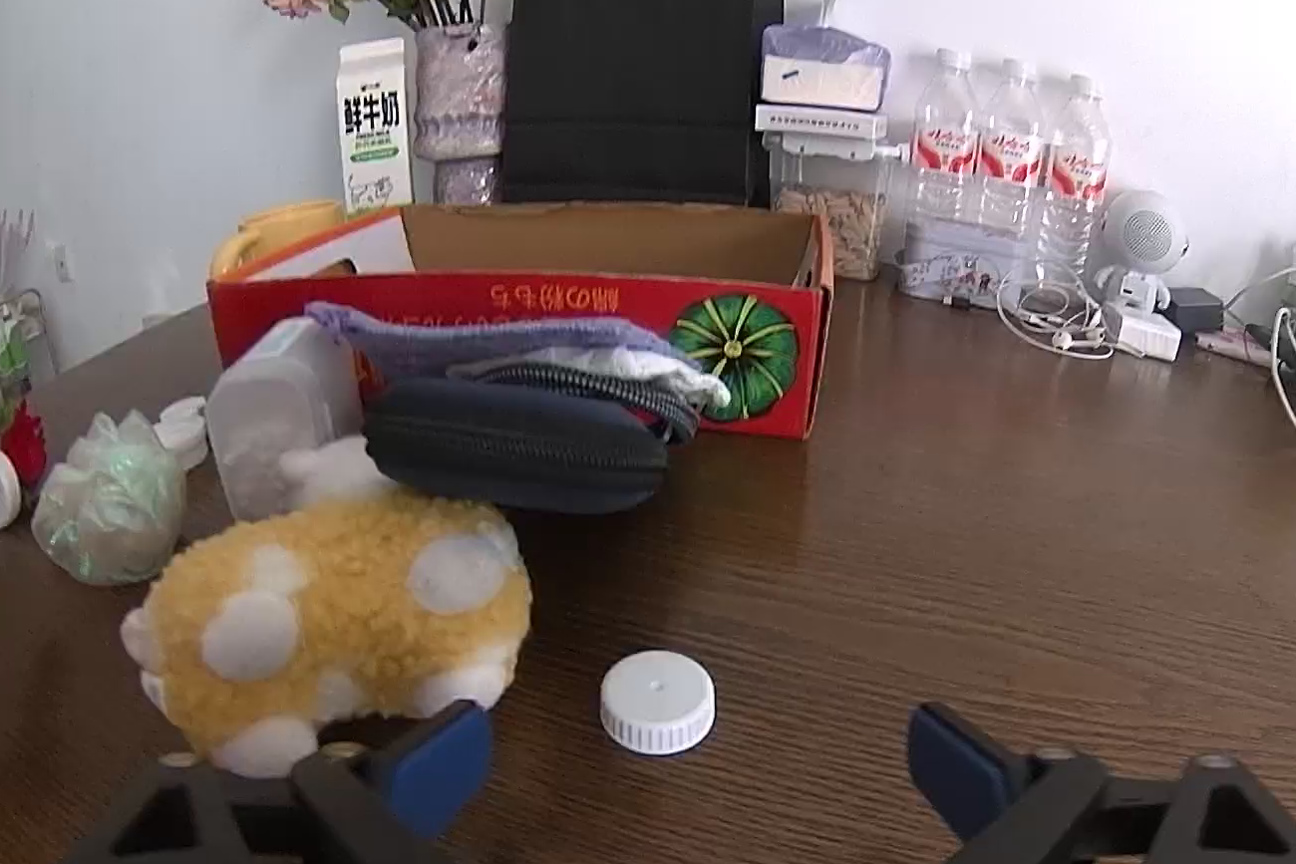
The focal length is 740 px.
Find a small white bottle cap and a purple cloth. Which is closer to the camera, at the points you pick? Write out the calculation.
Small white bottle cap: pixel (659, 700), depth ≈ 18.4 cm
Purple cloth: pixel (404, 349), depth ≈ 23.8 cm
Comparison: 18.4 < 23.8
Closer to the camera: small white bottle cap
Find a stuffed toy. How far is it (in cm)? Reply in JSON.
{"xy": [382, 597], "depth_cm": 15.4}
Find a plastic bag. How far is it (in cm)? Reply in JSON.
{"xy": [111, 511], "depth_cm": 19.8}
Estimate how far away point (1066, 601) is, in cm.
23.9
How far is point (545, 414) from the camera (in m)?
0.154
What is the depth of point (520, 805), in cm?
16.5
